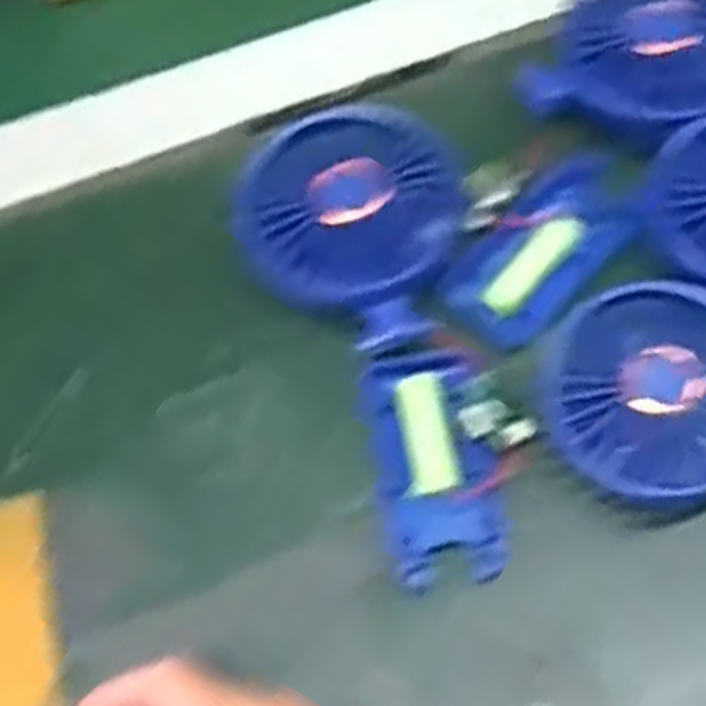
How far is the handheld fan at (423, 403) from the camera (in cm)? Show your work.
Opposite edges: (290, 124), (504, 568)
True size ≈ 19.9 cm
Size in the image = √((504 - 290)² + (568 - 124)²) = 493 px
Focal length ≈ 1190 px
Depth = focal length · true size / size in the image = 1190 · 19.9 / 493 = 48.0 cm
